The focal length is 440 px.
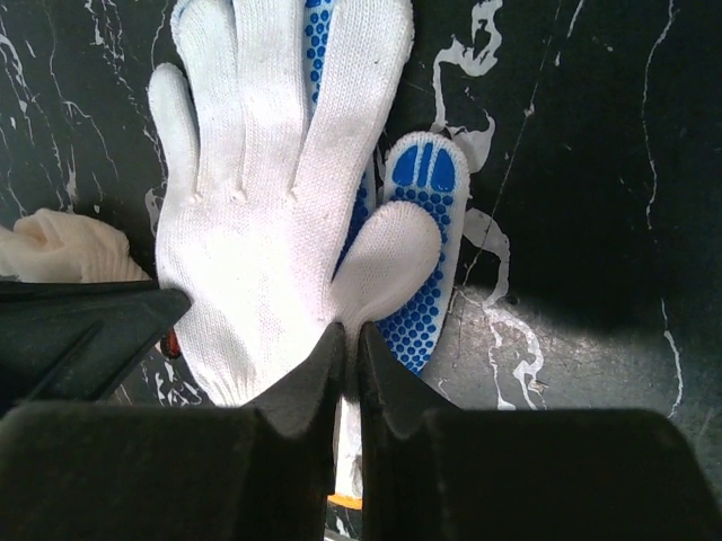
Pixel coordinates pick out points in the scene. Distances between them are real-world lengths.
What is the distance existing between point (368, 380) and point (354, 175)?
2.99 inches

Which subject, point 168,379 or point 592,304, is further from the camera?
point 168,379

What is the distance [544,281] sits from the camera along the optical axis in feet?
0.49

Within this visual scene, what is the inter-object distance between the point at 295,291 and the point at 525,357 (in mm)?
87

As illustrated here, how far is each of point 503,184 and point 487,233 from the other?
18 millimetres

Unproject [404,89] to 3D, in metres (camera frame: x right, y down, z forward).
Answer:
(0.015, -0.064, 0.152)

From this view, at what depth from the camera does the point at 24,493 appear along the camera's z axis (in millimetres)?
29

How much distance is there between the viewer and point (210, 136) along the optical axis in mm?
180

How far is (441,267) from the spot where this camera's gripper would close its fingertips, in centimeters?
3.9

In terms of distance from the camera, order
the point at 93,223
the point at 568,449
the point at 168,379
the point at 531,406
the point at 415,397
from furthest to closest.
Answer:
the point at 168,379, the point at 93,223, the point at 531,406, the point at 415,397, the point at 568,449

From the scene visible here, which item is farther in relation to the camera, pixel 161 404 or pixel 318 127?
pixel 161 404

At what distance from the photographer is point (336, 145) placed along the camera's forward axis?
0.15m

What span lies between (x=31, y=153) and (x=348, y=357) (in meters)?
0.29

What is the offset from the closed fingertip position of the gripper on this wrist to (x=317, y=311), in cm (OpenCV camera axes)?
(-1.3, -0.7, 0.4)

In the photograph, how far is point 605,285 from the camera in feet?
0.46

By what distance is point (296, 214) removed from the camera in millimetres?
156

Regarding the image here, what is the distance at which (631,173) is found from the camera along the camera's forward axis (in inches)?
4.97

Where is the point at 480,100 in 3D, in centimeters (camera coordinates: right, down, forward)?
(3.8, -5.6, 14.1)

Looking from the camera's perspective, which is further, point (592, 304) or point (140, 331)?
point (140, 331)

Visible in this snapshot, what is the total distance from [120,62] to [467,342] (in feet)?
0.70

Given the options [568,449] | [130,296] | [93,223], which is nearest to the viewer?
[568,449]

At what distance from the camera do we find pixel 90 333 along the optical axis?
187 mm

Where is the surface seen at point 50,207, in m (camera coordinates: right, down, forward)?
(-0.212, -0.046, 0.298)

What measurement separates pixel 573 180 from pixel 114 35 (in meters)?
0.22

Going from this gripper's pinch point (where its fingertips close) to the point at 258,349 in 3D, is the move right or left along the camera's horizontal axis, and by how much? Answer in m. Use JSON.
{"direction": "left", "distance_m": 0.040}

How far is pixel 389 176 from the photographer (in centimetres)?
15.1

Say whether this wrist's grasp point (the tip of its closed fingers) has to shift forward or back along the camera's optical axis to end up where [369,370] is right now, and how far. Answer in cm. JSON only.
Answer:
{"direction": "back", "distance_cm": 4.9}
